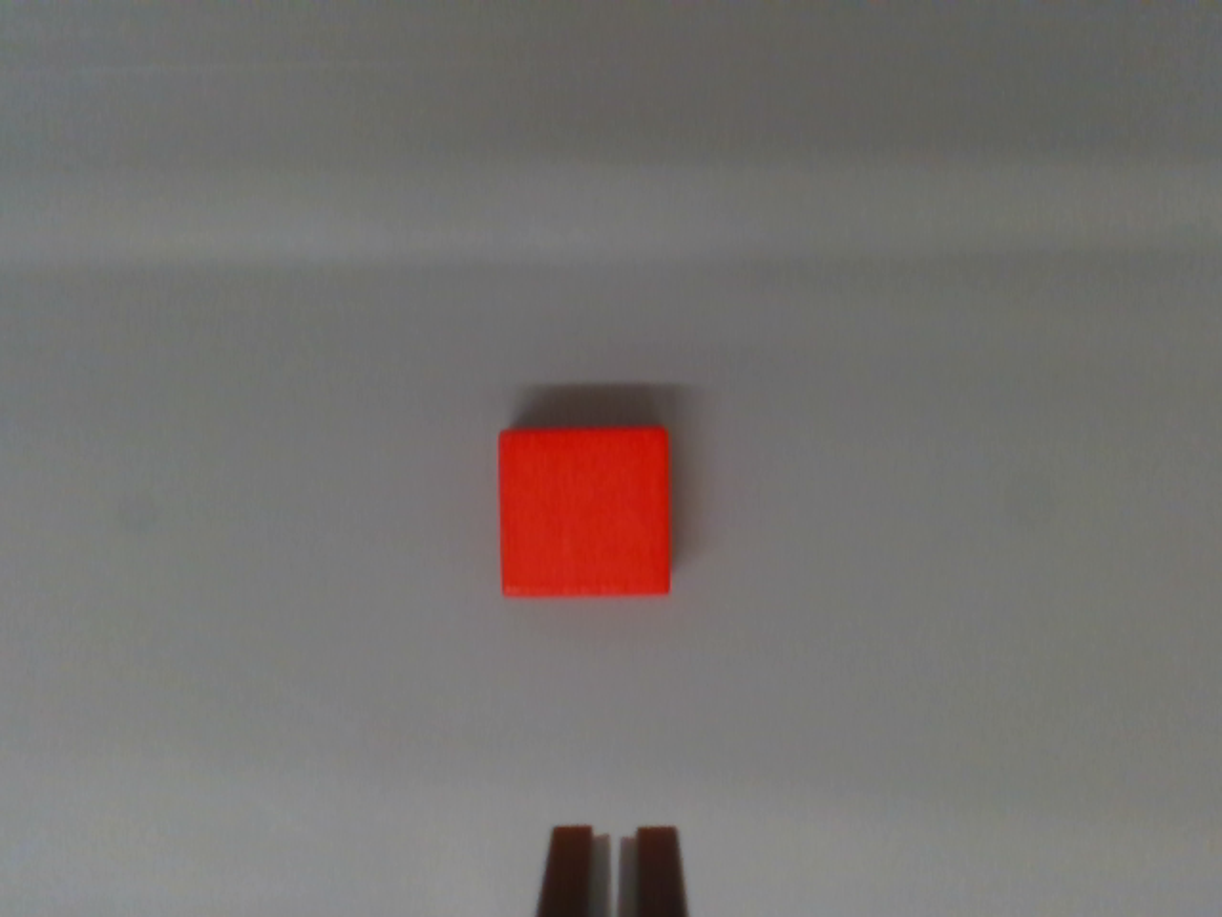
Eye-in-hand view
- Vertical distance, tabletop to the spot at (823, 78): 0.000 meters
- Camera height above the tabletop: 0.325 meters
